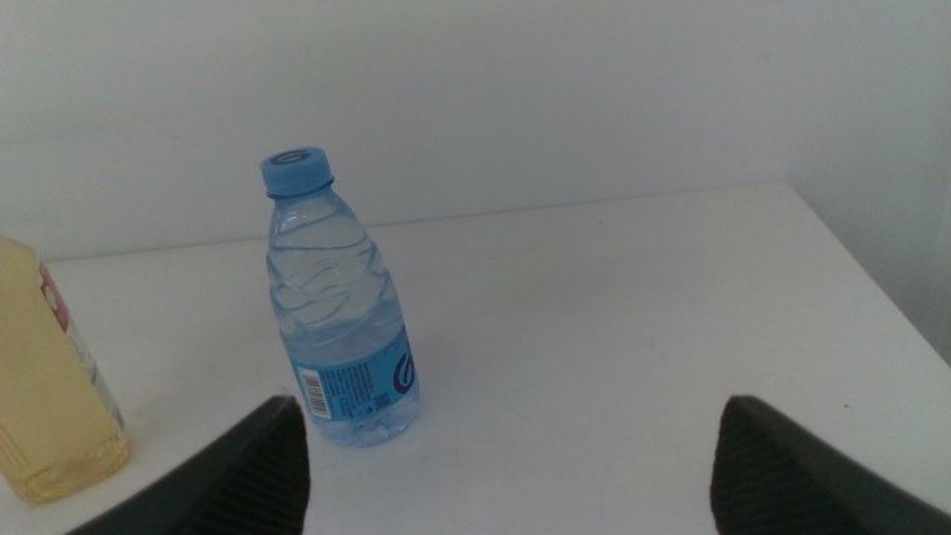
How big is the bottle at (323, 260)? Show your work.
True size ≈ 16.6 cm
Edge pixels: (293, 151), (374, 443)
Apparent size = sqrt((374 - 293)^2 + (443 - 151)^2) = 303 px
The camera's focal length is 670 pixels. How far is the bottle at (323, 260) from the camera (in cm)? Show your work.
Distance from the camera = focal length * true size / apparent size = 670 * 16.6 / 303 = 36.7 cm
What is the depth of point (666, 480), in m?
0.336
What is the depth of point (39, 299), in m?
0.343
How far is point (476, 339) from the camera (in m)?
0.465
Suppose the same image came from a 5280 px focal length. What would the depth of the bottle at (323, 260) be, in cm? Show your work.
Distance from the camera = focal length * true size / apparent size = 5280 * 16.6 / 303 = 289.3 cm
